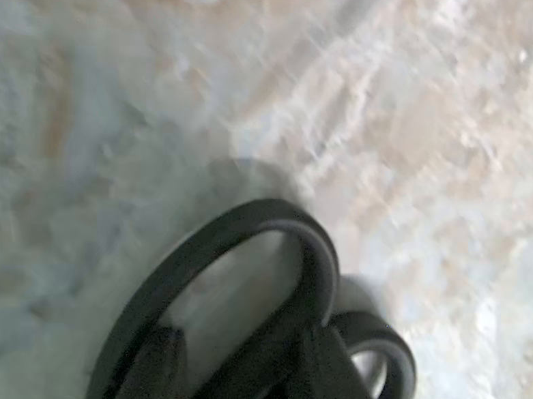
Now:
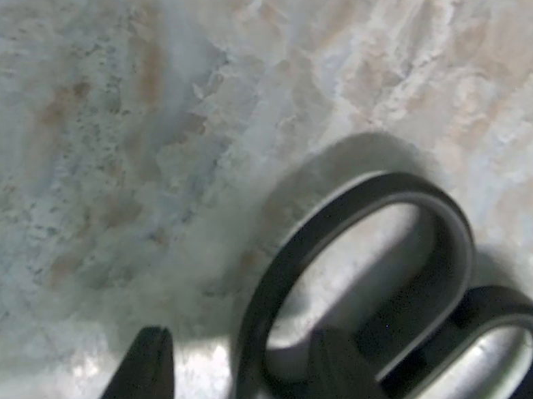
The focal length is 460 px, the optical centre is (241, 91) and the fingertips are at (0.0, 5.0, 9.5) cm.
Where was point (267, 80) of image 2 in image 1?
[183, 147]
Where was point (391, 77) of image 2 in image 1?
[304, 155]
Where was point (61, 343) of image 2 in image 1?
out of view
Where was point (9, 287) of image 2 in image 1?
out of view
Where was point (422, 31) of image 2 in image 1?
[337, 114]
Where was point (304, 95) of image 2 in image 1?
[219, 166]
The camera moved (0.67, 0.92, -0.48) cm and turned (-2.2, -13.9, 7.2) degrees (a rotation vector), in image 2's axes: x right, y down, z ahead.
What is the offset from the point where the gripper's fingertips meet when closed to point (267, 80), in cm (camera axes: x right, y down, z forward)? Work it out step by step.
In image 1: (183, 147)
Lens distortion: small, but non-square pixels can throw off triangulation
Estimated depth ≈ 10.0 cm
Right of the camera = (x − centre x) × depth / focal length = (267 − 241) × 10.0 / 460 = 0.6 cm
Down from the camera = (y − centre y) × depth / focal length = (80 − 91) × 10.0 / 460 = -0.2 cm
From the fingertips = (right, down, depth) − fingertips = (0.6, -0.2, 10.0) − (0.0, 5.0, 9.5) = (0.6, -5.2, 0.5) cm
If I closed now, would that point be between the fingertips? no
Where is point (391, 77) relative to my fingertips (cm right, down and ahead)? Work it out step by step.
In image 1: (304, 155)
Lens distortion: small, but non-square pixels can throw off triangulation
Estimated depth ≈ 10.2 cm
Right of the camera = (x − centre x) × depth / focal length = (391 − 241) × 10.2 / 460 = 3.3 cm
Down from the camera = (y − centre y) × depth / focal length = (77 − 91) × 10.2 / 460 = -0.3 cm
From the fingertips = (right, down, depth) − fingertips = (3.3, -0.3, 10.2) − (0.0, 5.0, 9.5) = (3.3, -5.3, 0.7) cm
If I closed now, would that point be between the fingertips? no
